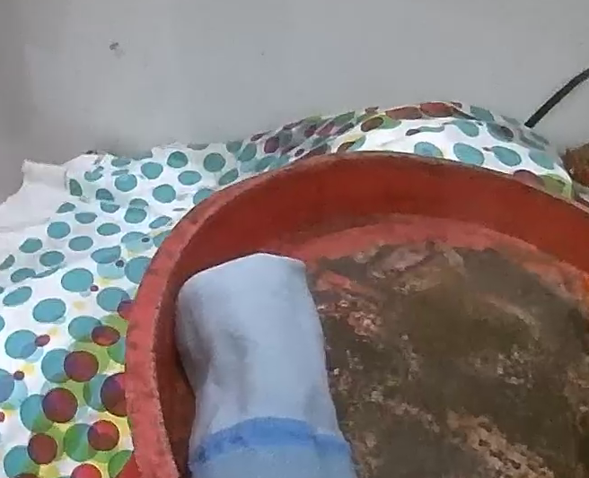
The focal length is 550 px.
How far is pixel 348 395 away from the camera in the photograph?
210 millimetres

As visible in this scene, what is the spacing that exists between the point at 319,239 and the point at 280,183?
4.0cm

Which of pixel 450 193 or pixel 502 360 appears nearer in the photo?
pixel 502 360

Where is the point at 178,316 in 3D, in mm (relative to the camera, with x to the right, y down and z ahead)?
(-41, 27, 191)

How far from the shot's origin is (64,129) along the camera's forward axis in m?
0.682

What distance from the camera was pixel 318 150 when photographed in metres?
0.446

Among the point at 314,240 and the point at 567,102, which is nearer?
the point at 314,240

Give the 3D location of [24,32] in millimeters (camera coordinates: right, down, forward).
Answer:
(-327, -287, 622)

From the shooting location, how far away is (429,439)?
19.8cm

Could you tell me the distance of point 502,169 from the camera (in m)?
0.385

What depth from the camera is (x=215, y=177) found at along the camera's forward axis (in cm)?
57.2

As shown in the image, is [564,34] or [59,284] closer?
[59,284]

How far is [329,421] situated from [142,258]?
0.283 metres

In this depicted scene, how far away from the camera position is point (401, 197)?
324 mm

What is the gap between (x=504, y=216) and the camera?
33.4 centimetres

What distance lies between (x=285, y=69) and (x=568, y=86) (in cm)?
26.9

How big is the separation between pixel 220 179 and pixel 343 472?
1.471 feet

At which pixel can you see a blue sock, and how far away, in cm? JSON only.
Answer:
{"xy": [262, 383], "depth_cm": 15.2}
